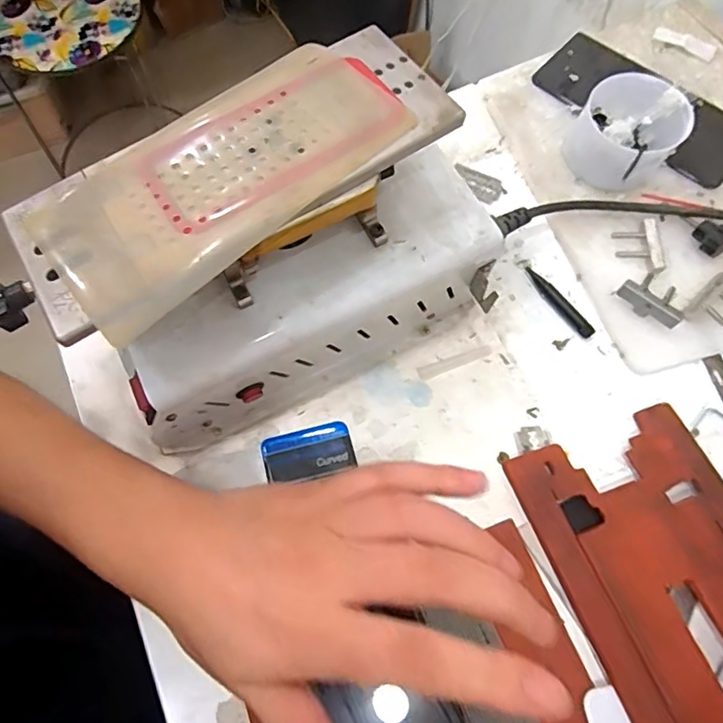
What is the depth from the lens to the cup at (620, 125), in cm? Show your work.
Opposite edges: (667, 82), (578, 180)
Physical span parallel to the image plane ≈ 9.3 cm
Span in the image = √((667 − 578)² + (180 − 82)²) = 132 px
Focal length ≈ 560 px
Depth = focal length × physical span ÷ span in the image = 560 × 9.3 ÷ 132 = 39.5 cm
